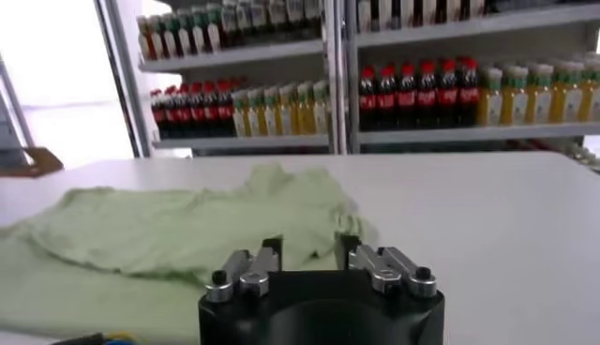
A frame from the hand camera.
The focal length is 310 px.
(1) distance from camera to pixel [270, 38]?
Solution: 125.2 centimetres.
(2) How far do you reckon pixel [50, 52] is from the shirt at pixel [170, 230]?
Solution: Around 275.7 centimetres, point to point.
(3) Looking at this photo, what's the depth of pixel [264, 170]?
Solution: Its depth is about 59.5 centimetres.
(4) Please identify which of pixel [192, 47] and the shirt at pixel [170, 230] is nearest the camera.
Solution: The shirt at pixel [170, 230] is nearer the lens.
